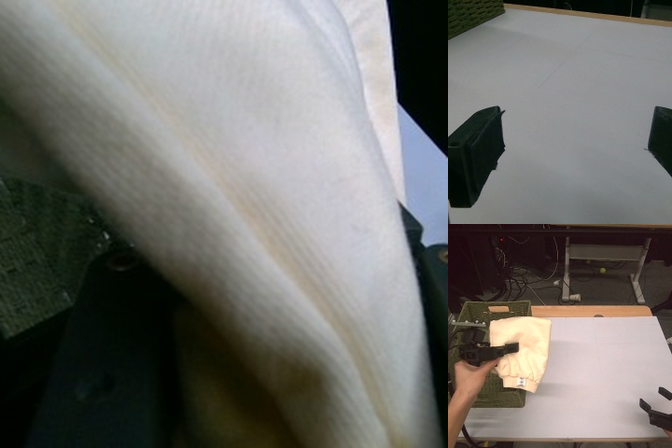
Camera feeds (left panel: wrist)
Distance of the cream cloth at 226,215 from the lens? Report lengths in meters. Just the number.
=> 0.059
From where this photo was taken, how far away is point 439,204? Report lengths in meters. Just the number.
=> 0.510
How far is point 247,348 from where the picture was taken? Report lengths in meters. Just the number.
=> 0.060
From this vantage point, how far off is point 258,430? Report lengths in meters. Just the number.
=> 0.064
Depth to point 249,109, please. Report lengths in meters. Just the number.
=> 0.067
